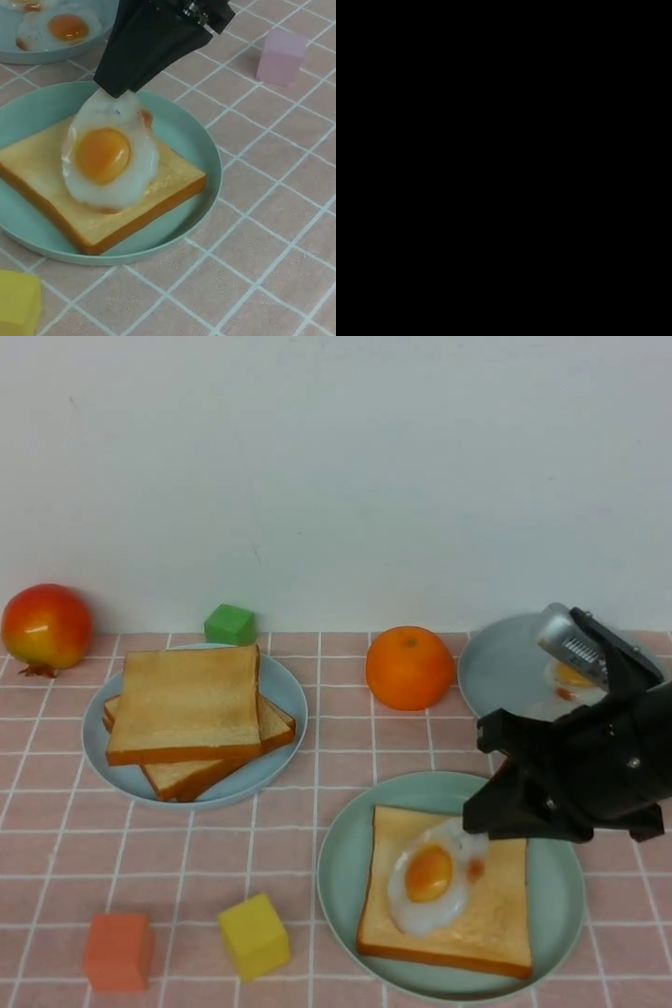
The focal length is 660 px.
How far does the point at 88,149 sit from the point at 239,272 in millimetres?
145

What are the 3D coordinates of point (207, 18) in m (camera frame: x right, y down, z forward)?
(0.026, -0.098, 0.448)

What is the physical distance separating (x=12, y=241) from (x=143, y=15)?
0.607 ft

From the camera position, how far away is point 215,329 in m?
0.452

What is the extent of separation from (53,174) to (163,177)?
0.273 ft

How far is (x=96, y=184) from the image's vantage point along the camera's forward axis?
1.549ft

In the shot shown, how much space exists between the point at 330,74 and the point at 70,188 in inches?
13.70

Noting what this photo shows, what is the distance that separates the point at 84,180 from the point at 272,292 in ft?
0.524

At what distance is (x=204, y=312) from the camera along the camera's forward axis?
0.462m

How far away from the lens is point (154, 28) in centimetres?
44.0

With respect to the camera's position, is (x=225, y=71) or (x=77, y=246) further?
(x=225, y=71)

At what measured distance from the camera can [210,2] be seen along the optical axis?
1.410 feet

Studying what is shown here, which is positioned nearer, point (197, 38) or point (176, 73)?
point (197, 38)

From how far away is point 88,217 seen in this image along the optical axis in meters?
0.467

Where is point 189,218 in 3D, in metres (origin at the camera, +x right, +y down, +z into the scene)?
(0.017, 0.039, 0.509)

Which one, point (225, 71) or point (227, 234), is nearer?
point (227, 234)

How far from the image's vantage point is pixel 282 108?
658 mm

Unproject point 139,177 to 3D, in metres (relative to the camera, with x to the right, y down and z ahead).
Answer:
(-0.021, 0.007, 0.480)

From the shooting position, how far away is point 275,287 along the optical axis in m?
0.494

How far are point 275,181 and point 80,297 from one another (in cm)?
21.7

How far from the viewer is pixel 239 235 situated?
52.7cm
